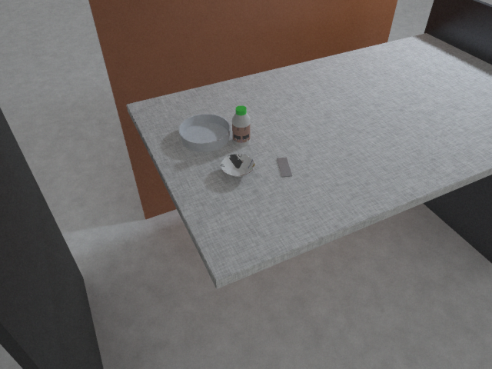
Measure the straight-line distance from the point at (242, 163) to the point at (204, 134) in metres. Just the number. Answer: 0.182
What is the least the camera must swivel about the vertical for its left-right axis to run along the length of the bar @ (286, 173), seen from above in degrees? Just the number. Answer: 83
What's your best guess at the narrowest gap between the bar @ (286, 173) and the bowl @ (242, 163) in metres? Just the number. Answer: 0.073
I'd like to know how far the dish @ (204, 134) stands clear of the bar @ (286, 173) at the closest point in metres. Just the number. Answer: 0.154
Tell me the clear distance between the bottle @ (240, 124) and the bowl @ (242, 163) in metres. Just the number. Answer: 0.068
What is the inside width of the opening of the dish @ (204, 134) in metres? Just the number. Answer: 0.142
